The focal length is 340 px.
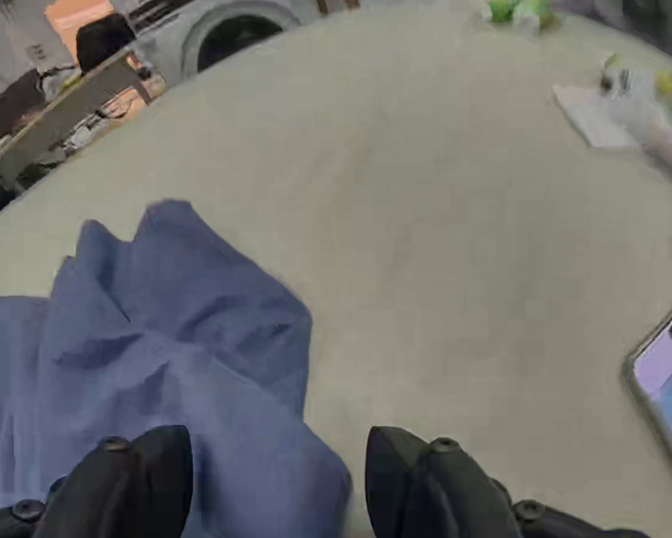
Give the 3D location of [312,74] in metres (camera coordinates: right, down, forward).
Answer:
(-0.023, -0.260, 0.410)

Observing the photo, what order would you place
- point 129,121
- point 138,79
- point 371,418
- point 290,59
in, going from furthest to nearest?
point 138,79 > point 129,121 > point 290,59 > point 371,418

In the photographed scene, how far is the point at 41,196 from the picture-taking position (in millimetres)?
600

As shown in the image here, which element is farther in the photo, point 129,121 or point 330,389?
point 129,121

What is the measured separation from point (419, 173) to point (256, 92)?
0.330 meters

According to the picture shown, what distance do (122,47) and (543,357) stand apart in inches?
51.89

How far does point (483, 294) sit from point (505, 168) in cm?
9.7

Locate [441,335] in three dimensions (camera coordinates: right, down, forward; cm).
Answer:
(4.7, 2.8, 14.5)

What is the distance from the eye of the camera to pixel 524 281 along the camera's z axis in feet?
0.488

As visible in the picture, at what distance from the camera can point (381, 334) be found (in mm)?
154

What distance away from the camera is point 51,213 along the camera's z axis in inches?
17.85

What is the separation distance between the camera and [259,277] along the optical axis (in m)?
0.185

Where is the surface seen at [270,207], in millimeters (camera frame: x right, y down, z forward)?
(-46, -44, 237)

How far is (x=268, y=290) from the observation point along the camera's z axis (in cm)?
17.7

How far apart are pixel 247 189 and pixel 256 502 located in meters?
0.224

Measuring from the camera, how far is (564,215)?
0.538ft

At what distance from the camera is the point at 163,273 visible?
195 mm

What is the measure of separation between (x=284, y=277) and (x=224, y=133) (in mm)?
256

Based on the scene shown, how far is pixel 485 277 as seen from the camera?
156 millimetres

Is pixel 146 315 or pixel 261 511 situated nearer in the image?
pixel 261 511

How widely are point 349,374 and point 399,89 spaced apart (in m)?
0.279

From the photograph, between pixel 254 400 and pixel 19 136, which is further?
pixel 19 136

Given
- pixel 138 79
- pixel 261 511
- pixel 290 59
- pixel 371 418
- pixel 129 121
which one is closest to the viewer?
pixel 261 511
